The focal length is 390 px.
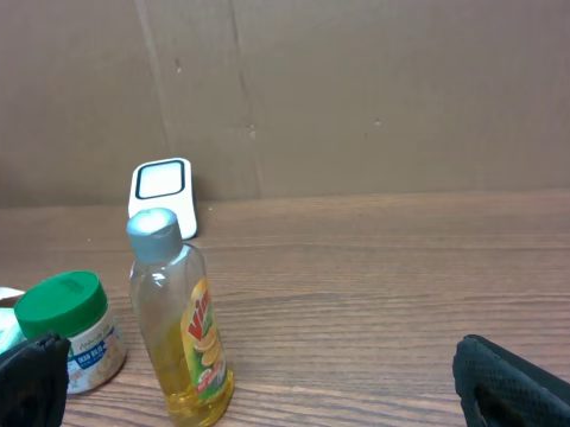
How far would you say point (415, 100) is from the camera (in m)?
0.547

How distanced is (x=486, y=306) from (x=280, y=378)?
20.4 centimetres

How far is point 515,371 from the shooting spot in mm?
75

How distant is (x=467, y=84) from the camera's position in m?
0.527

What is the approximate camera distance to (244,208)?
24.78 inches

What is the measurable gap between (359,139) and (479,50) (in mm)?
191

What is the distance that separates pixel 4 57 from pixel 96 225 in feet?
1.086

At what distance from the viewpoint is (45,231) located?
2.073ft

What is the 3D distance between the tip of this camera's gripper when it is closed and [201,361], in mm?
187

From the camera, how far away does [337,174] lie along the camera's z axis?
2.032 feet

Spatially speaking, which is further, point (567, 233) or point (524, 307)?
point (567, 233)

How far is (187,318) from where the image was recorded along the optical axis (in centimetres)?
24.6

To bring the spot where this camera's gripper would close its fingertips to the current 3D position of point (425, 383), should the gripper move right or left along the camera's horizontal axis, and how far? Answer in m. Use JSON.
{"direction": "right", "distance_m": 0.111}

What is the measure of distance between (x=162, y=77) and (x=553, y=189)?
0.613 metres

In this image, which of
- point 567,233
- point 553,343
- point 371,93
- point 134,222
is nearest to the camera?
point 134,222

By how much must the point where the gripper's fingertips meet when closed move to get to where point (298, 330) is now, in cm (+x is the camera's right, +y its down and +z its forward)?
(1.6, 7.6, 26.9)

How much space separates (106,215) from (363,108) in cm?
46.9

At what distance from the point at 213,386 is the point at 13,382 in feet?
0.729

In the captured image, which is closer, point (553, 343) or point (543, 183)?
point (553, 343)

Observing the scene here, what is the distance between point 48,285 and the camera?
324mm

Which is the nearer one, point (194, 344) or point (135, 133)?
point (194, 344)

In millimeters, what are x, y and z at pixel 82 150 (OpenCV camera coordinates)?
(-371, -116, 687)

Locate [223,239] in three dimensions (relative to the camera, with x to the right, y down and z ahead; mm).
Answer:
(-87, 36, 541)

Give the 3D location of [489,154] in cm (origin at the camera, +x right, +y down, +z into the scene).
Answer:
(29.6, -8.5, 56.5)

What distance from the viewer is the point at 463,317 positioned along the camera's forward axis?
357 mm

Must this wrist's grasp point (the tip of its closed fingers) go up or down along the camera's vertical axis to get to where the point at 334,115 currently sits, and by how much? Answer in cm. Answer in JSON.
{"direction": "up", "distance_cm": 18.0}

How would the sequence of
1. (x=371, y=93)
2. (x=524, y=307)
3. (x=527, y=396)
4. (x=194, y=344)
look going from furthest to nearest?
(x=371, y=93) > (x=524, y=307) > (x=194, y=344) > (x=527, y=396)
